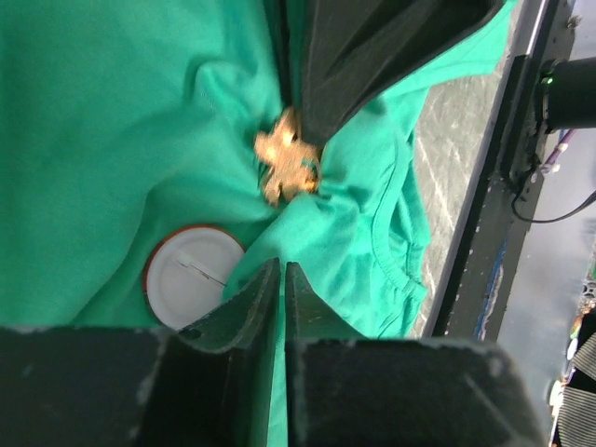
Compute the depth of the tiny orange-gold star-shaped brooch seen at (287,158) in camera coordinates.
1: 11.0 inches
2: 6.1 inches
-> 2
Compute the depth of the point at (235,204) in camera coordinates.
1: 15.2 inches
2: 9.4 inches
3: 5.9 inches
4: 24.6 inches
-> 3
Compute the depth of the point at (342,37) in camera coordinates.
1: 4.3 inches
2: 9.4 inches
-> 1
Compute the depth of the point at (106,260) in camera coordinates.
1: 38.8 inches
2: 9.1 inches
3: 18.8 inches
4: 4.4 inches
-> 4
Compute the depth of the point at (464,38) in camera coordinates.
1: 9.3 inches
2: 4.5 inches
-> 2
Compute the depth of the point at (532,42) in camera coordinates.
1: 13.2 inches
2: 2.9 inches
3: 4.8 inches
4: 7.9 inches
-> 1
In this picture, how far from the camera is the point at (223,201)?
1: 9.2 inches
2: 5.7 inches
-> 2
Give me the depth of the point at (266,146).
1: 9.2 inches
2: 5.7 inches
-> 2
